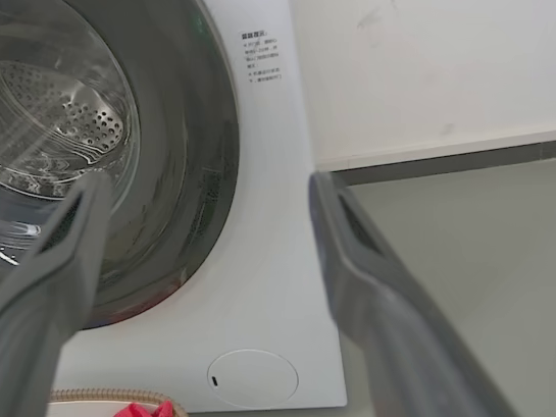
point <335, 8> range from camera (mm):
986
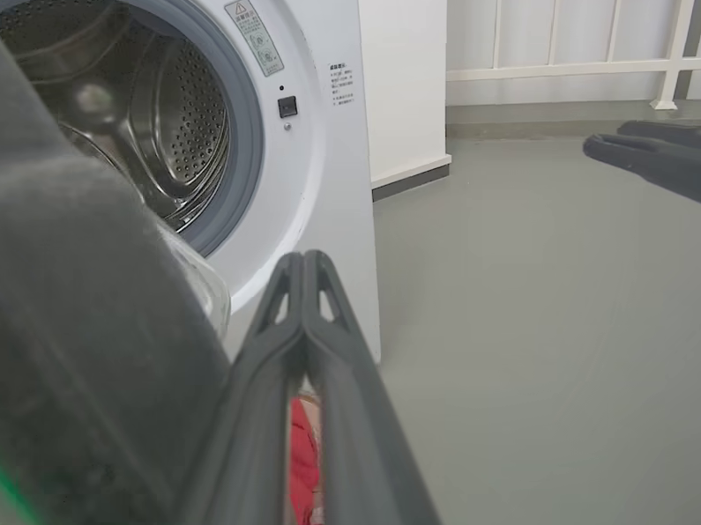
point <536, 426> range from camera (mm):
671
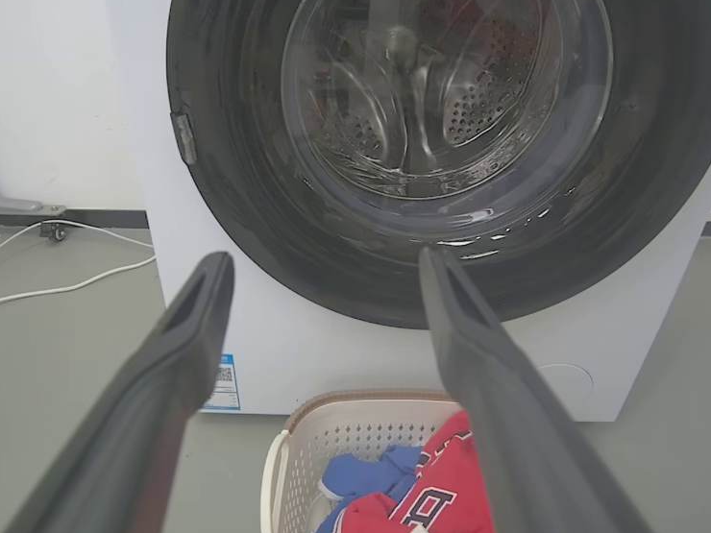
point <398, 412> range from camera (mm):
576
